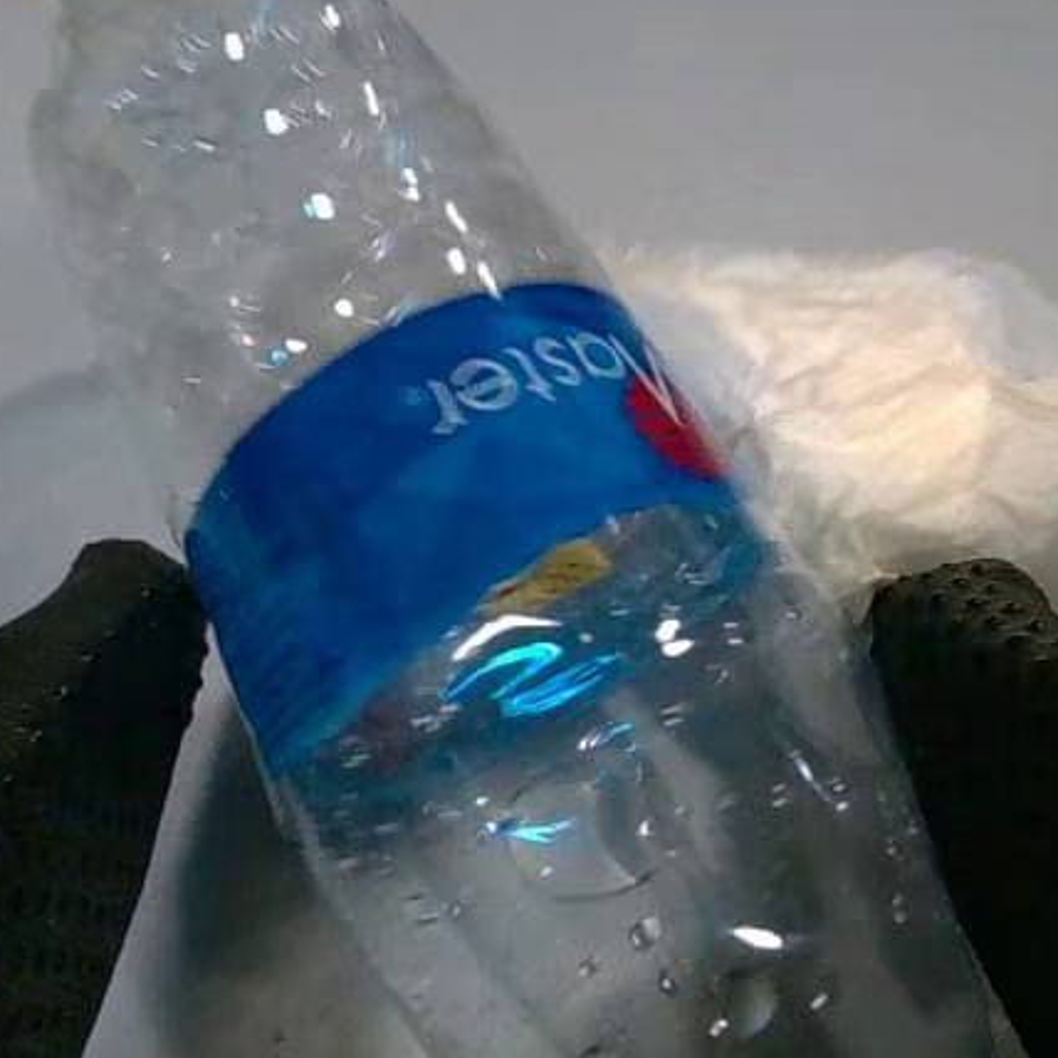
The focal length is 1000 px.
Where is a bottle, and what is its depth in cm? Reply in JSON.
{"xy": [589, 789], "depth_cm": 7.0}
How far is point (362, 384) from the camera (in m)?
0.084
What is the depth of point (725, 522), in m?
0.080
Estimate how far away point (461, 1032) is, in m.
0.073
